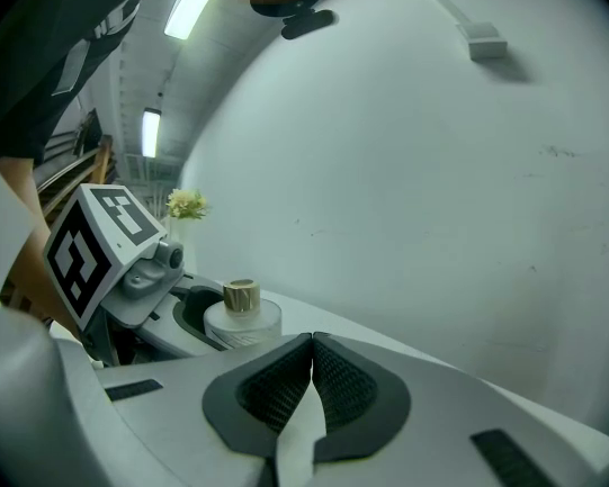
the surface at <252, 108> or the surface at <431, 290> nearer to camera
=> The surface at <431, 290>
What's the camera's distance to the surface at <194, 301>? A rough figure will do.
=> 15 centimeters
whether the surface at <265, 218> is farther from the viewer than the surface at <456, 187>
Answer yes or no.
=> Yes
